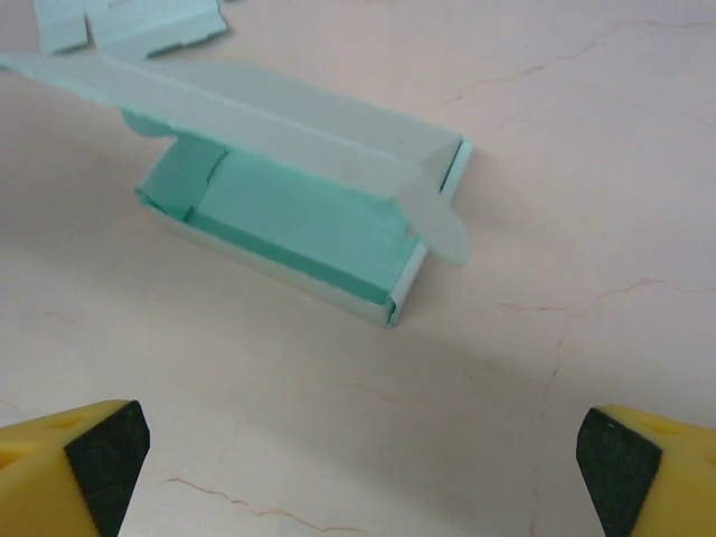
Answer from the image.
Query: Tell me which of the spot at pixel (299, 410) and the paper box at (291, 218) sits nearer to the lens.
Result: The spot at pixel (299, 410).
Query: Not the pixel distance, the real one: how far is the paper box at (291, 218) from the spot at pixel (269, 245)? Round it.
Result: 2 cm.
Query: Between the spot at pixel (520, 255) and the spot at pixel (478, 289), how far is it? Round it.
Result: 3 cm.
Query: Camera-to-spot at pixel (578, 105) range? Round it.
Result: 29 cm.
Query: The spot at pixel (616, 126) is how far from the camera? Round it.
Result: 28 cm.
Query: What is the distance between the spot at pixel (578, 105) and the spot at pixel (198, 450), measured point to point? Round it.
Result: 31 cm.
